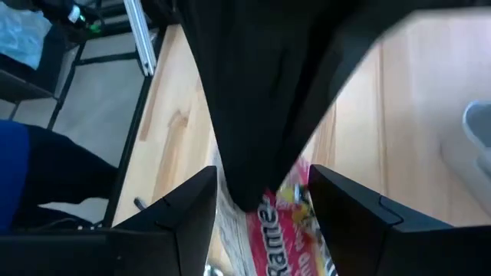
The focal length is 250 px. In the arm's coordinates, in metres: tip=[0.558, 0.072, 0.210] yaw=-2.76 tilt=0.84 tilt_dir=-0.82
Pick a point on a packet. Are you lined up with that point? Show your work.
Packet: pixel (288, 218)
Going straight down, the gripper lands at: (268, 179)
Offset right in the picture ≈ 0.010 m
Offset up in the picture ≈ -0.018 m
Picture right, in the arm's axes = (cos(yaw), sin(yaw)) = (cos(-2.76), sin(-2.76)) = (-0.928, -0.372)
Picture up, in the arm's axes = (-sin(yaw), cos(yaw)) = (0.372, -0.928)
Move = offset right × picture right + offset up × picture up = 0.010 × (-0.928, -0.372) + (-0.018) × (0.372, -0.928) = (-0.016, 0.013) m
New position = tip + move = (0.558, 0.072) + (-0.016, 0.013) = (0.542, 0.085) m
Length of the move = √((-0.016)² + 0.013²) = 0.021 m
Lined up (within 0.02 m)? 0.021 ≥ 0.02, so no
